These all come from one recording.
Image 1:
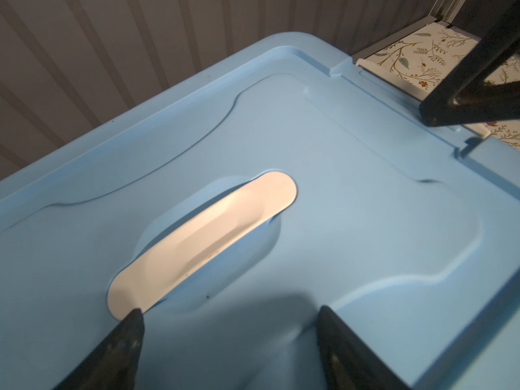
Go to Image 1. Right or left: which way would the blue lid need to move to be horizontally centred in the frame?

left

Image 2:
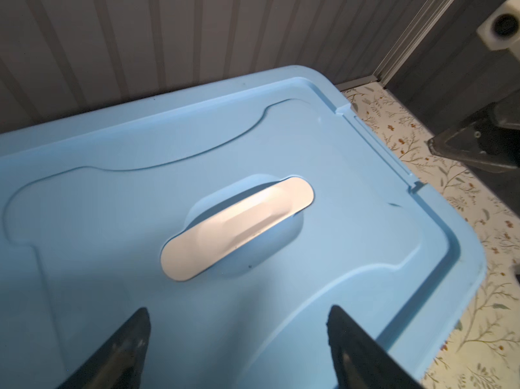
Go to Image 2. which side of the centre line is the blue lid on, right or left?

left

